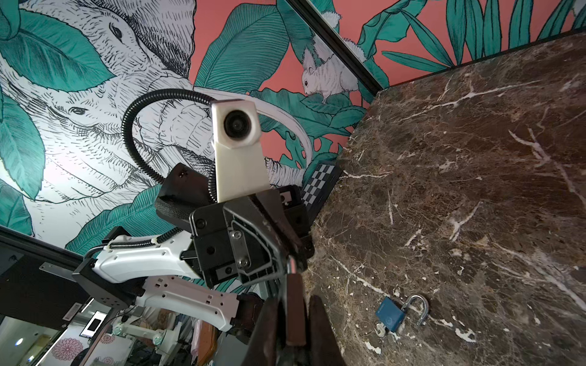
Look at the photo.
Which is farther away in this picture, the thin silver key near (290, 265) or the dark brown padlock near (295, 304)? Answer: thin silver key
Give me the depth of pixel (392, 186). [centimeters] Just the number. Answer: 47.3
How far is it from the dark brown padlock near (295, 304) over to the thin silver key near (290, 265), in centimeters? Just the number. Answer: 2.7
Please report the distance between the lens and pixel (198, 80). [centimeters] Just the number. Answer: 63.0
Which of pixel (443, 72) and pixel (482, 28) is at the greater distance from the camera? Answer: pixel (443, 72)
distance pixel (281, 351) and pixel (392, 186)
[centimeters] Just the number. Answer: 47.7
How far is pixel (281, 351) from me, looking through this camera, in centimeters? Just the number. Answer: 6.2
